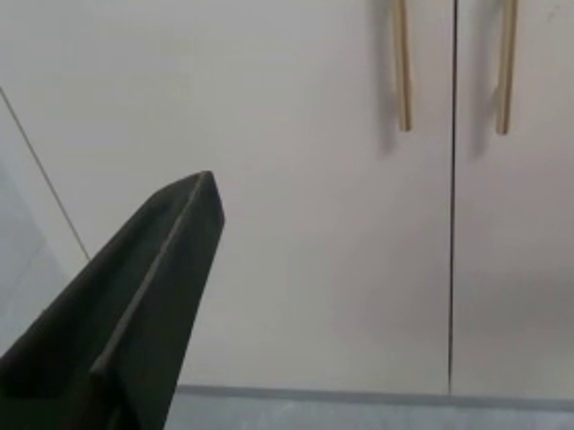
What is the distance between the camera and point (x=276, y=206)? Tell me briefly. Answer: Point (x=276, y=206) lies at roughly 27.1 inches from the camera.
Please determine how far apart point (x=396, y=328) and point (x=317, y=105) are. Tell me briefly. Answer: From point (x=396, y=328) to point (x=317, y=105) it is 13.1 inches.
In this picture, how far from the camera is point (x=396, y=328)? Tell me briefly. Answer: The scene depth at point (x=396, y=328) is 31.7 inches.
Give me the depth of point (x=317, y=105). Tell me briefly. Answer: Point (x=317, y=105) is at a depth of 23.1 inches.
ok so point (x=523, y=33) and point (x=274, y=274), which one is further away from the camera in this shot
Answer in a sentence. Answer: Of point (x=523, y=33) and point (x=274, y=274), the more distant from the viewpoint is point (x=274, y=274).
